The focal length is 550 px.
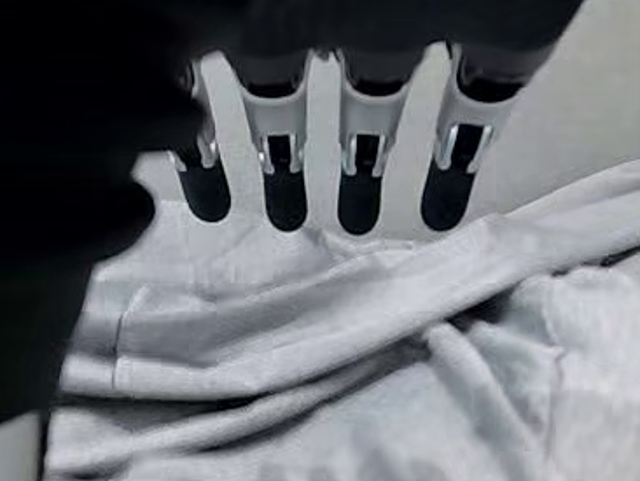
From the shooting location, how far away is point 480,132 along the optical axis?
14.5cm

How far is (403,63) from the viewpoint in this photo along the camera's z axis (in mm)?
121

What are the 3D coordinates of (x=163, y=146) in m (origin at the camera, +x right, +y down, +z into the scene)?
(-0.017, -0.010, 0.060)

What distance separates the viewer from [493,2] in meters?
0.08

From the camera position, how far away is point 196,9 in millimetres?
56

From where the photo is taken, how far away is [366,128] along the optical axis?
6.07 inches

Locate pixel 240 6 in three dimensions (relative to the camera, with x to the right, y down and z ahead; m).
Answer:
(-0.008, -0.024, 0.060)

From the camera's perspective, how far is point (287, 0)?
71mm

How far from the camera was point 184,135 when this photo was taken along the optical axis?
6.2 centimetres

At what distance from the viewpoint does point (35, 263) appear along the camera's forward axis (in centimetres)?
5.3

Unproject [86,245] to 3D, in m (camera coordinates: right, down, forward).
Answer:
(-0.024, 0.001, 0.056)

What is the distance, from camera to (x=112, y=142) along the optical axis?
0.06 meters

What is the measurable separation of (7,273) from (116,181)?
0.01 m
